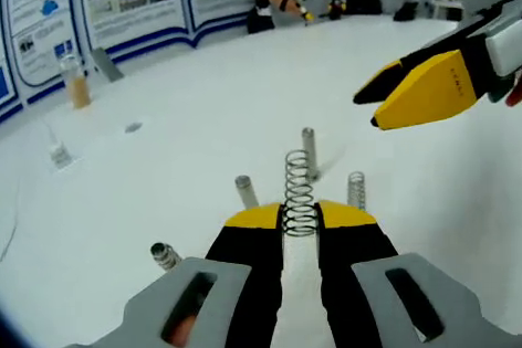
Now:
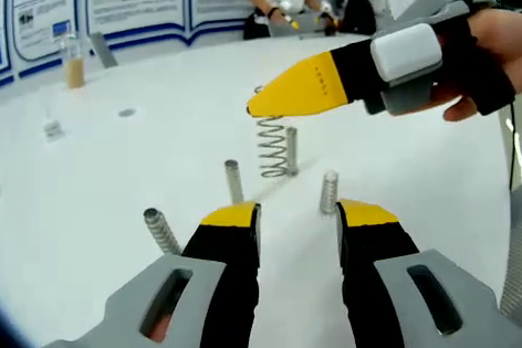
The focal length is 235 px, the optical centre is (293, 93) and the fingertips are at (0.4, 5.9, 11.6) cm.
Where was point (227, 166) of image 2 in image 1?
[238, 184]
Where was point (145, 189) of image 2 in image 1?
[157, 210]
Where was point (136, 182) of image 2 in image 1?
[148, 200]
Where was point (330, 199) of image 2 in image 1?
[357, 200]
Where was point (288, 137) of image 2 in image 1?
[305, 139]
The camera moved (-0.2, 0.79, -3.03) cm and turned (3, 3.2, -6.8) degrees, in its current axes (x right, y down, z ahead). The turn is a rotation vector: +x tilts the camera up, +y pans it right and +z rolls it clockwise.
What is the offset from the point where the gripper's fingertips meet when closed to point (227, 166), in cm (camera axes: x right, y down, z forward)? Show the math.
Match in image 1: (238, 184)
Lens distortion: small
Without the rotation = (238, 184) rotated by (-3, -3.2, 6.8) degrees = (211, 192)
Disparity in y = 192 − 166 = 26 px
Pixels from centre = 192 − 93 = 99 px
Depth = (focal length × move down − pixels from centre × move ahead) ÷ disparity = (235 × 0.79 − 99 × (-3.03)) ÷ 26 = (185.65 − (-299.97)) ÷ 26 = 485.62 ÷ 26 = 18.7 cm
Right of the camera ≈ -5.6 cm
Down from the camera ≈ 6.2 cm
From the fingertips = (right, down, depth) − fingertips = (-5.6, 6.2, 18.7) − (0.4, 5.9, 11.6) = (-6.0, 0.3, 7.1) cm
Between the fingers? no
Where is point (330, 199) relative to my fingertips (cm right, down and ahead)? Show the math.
Match in image 1: (357, 200)
Lens distortion: too large to triangulate
Depth ≈ 21.1 cm
Right of the camera ≈ 3.6 cm
Down from the camera ≈ 10.4 cm
From the fingertips = (right, down, depth) − fingertips = (3.6, 10.4, 21.1) − (0.4, 5.9, 11.6) = (3.2, 4.5, 9.5) cm
Between the fingers? no
